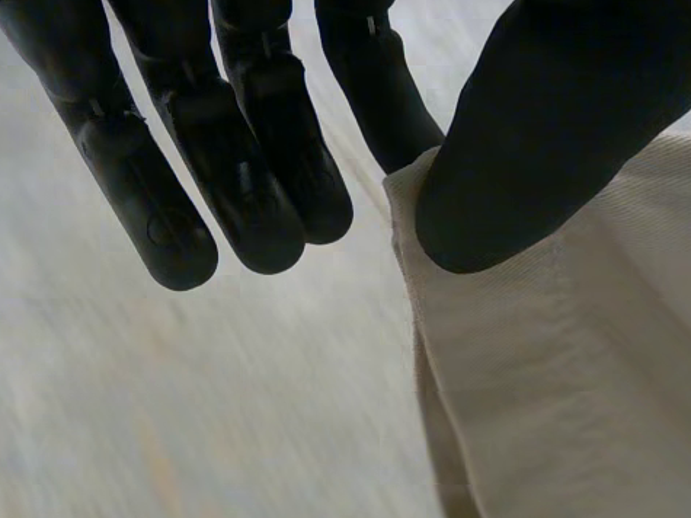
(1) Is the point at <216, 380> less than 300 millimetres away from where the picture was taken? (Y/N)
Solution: N.
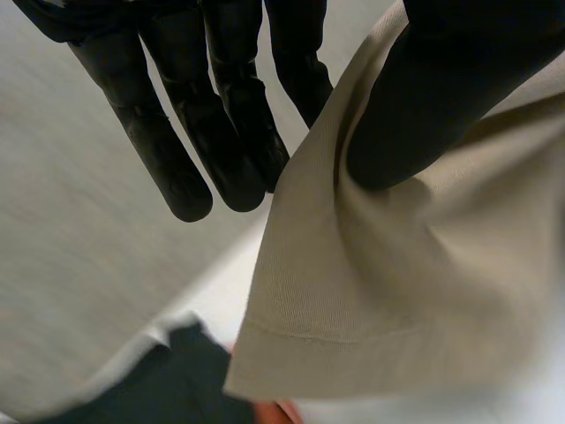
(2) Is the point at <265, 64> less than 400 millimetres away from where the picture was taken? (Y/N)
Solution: N.
